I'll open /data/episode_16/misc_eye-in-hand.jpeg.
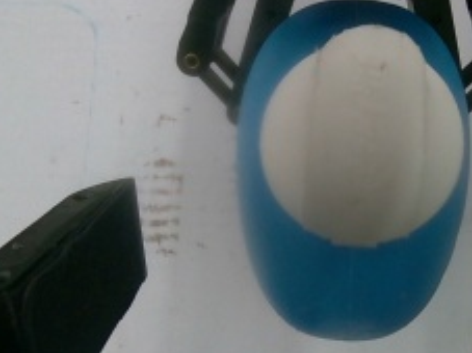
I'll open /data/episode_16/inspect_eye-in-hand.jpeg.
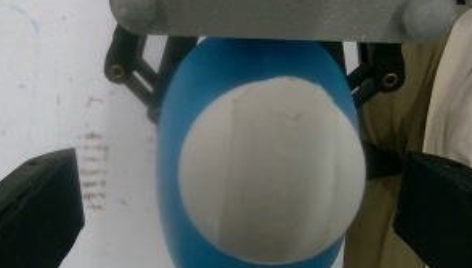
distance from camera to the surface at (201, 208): 66 mm.
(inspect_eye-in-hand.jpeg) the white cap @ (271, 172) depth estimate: 62 mm.
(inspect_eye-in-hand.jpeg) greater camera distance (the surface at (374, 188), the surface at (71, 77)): The surface at (374, 188).
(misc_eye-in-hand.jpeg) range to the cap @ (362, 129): 69 mm.
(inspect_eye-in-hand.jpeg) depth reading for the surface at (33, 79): 313 mm.
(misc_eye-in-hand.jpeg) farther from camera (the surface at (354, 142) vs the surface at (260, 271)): The surface at (260, 271).
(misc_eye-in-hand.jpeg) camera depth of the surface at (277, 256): 101 mm.
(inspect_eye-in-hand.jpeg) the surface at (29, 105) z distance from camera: 313 mm.
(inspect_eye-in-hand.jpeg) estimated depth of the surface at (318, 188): 63 mm.
